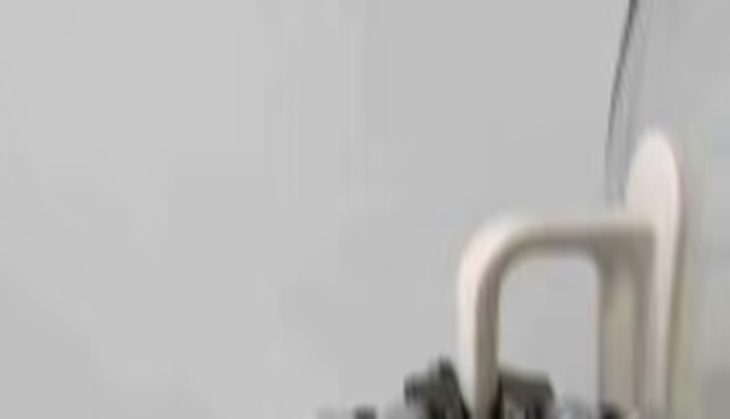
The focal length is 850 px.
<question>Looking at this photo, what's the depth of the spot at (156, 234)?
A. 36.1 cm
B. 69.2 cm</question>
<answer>B.</answer>
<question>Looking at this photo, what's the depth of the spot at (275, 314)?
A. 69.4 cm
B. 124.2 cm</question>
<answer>A.</answer>
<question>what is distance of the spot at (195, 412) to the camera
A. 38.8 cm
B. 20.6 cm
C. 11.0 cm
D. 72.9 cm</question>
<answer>D.</answer>
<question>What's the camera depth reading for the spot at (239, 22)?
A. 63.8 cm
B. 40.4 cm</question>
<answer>A.</answer>
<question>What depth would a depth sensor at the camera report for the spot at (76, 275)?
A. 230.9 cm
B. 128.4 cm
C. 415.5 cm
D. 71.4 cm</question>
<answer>D.</answer>
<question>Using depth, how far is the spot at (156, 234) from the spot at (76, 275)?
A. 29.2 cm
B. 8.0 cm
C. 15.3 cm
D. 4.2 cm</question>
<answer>B.</answer>
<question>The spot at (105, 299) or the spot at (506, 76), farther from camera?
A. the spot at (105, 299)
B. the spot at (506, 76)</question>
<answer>A.</answer>
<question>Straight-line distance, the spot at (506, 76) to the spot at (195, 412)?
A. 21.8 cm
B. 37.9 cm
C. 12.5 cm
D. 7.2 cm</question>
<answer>B.</answer>
